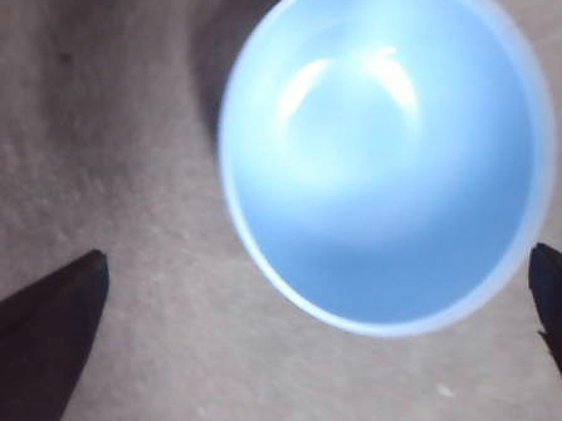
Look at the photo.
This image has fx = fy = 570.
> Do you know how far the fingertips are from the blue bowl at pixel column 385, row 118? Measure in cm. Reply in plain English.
It measures 14.5 centimeters.
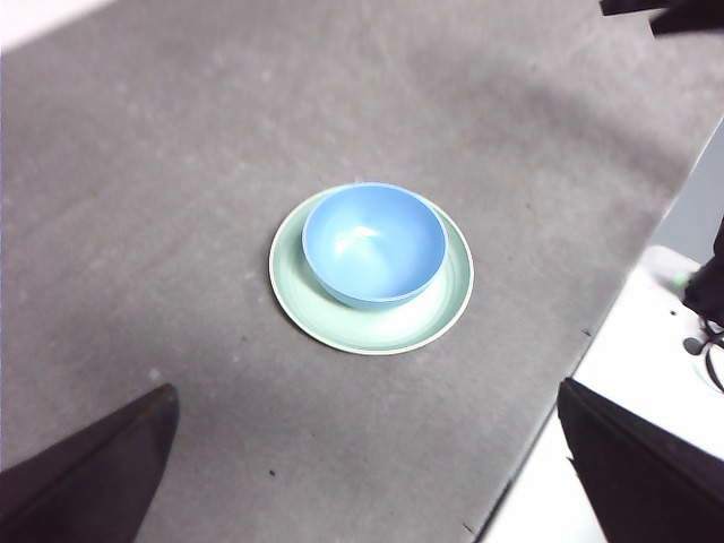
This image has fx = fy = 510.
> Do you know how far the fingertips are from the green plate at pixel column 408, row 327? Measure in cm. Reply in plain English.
It measures 36.7 centimeters.
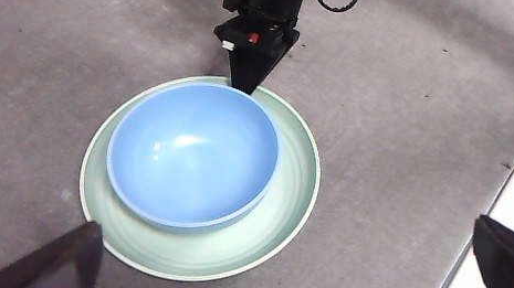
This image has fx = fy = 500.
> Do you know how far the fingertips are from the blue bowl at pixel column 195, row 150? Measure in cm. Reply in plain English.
It measures 33.4 centimeters.
